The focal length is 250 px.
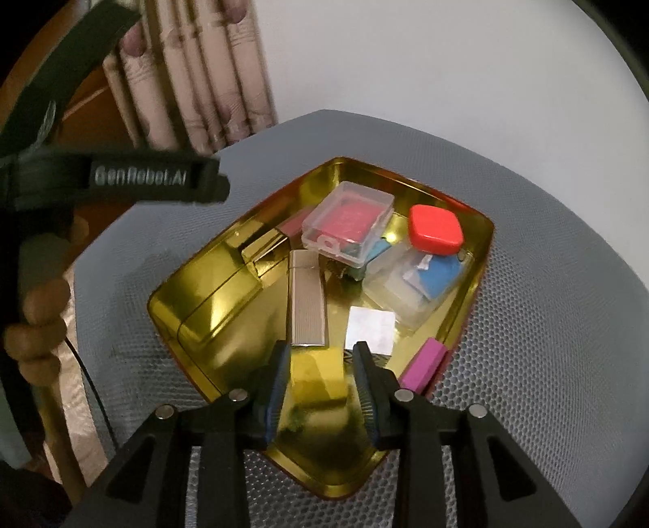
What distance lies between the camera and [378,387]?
7.8 cm

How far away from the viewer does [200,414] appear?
6.3 cm

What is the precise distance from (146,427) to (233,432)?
2.9 cm

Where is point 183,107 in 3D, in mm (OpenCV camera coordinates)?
(-454, -535, 562)

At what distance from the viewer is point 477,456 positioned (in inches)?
1.65

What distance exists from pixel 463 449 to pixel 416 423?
0.061 ft

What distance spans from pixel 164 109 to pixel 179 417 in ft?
2.861

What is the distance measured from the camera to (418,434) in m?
0.052

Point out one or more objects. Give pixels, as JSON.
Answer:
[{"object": "pink block", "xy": [425, 362]}, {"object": "small white-silver cube", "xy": [370, 330]}, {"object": "ribbed silver bar", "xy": [306, 298]}, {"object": "red rounded-square lid", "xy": [436, 229]}, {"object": "shallow gold tin", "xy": [194, 300]}, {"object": "yellow block", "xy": [319, 374]}]

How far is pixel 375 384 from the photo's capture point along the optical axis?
80mm

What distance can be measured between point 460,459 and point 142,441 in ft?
0.298

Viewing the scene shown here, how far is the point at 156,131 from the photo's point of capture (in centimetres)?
55.2

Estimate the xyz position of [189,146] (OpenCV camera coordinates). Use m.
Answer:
(-0.469, -0.445, 0.682)

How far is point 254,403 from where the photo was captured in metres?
0.071

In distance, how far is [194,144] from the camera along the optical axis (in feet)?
2.192
